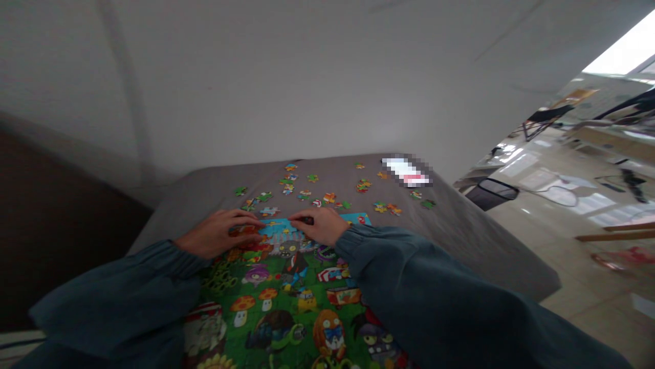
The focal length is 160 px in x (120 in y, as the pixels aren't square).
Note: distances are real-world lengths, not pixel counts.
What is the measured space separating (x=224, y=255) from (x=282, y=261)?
97 millimetres

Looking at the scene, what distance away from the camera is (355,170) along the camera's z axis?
484 millimetres

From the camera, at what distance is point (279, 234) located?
12.22 inches

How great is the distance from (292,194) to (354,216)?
0.525ft

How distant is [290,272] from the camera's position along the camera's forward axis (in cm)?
25.5

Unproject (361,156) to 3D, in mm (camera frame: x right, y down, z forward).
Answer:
(99, -130, 561)

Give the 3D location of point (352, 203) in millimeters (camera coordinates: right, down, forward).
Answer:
(48, 55, 386)

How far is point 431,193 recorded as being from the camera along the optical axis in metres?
0.424

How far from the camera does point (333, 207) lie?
0.375m

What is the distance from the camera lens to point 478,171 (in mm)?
1181

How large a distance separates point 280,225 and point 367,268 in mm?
189

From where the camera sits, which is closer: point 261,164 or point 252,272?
point 252,272

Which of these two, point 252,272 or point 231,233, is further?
point 231,233

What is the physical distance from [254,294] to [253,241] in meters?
0.098

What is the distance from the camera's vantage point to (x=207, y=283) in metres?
0.239

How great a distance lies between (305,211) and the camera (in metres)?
0.292

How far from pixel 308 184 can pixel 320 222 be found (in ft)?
0.587

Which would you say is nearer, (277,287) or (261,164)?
(277,287)

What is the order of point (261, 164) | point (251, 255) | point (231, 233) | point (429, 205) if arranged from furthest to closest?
point (261, 164)
point (429, 205)
point (231, 233)
point (251, 255)

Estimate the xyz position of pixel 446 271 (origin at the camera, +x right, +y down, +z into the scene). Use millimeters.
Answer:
(148, 148, 212)

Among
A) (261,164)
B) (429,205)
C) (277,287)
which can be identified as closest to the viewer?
(277,287)

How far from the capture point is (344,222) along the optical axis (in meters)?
0.276

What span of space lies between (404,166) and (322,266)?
428 mm
